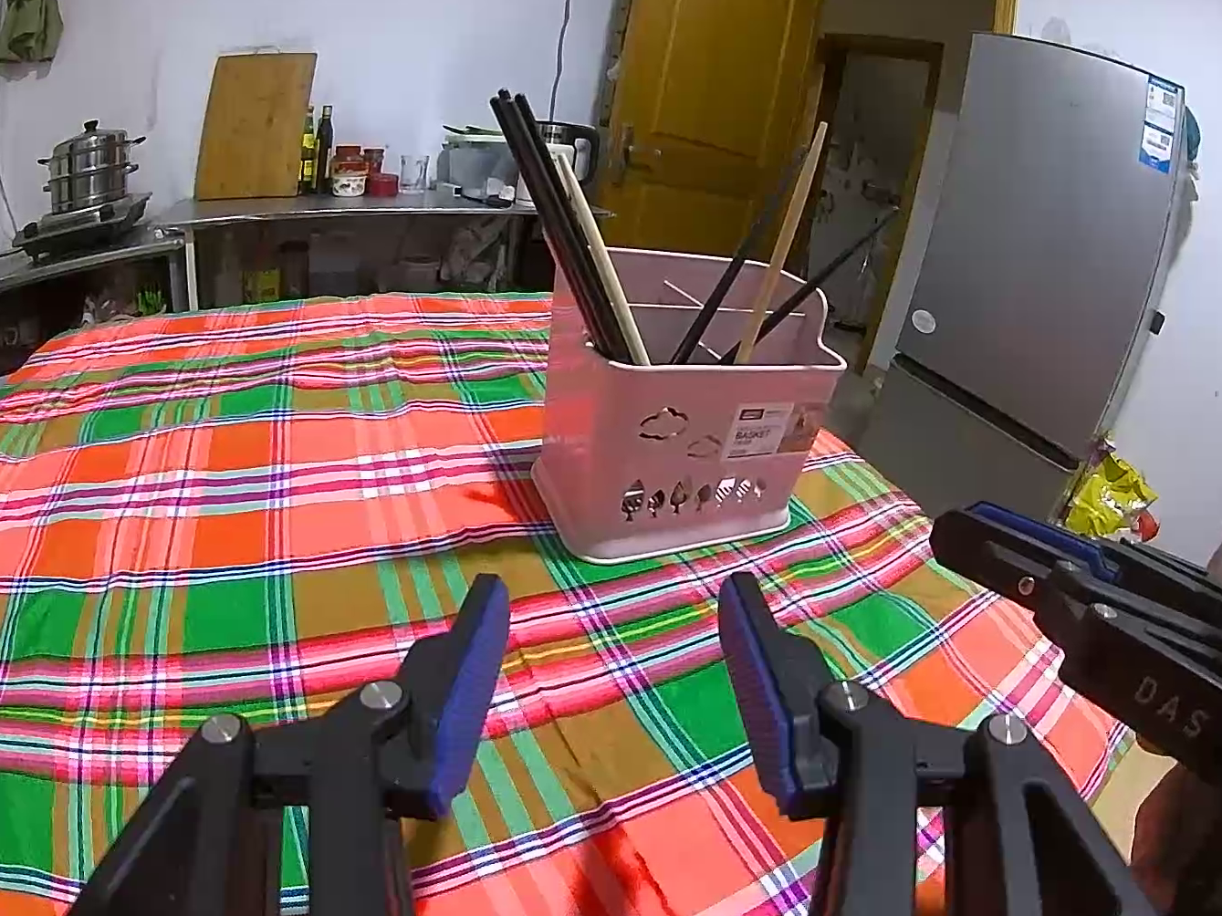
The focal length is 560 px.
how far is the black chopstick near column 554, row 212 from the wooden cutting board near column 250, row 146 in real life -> It's about 1.55 m.
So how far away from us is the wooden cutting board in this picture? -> 1.16 m from the camera.
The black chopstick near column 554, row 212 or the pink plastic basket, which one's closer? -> Going with the black chopstick.
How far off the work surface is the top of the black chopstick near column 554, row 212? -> It reaches 0.20 m.
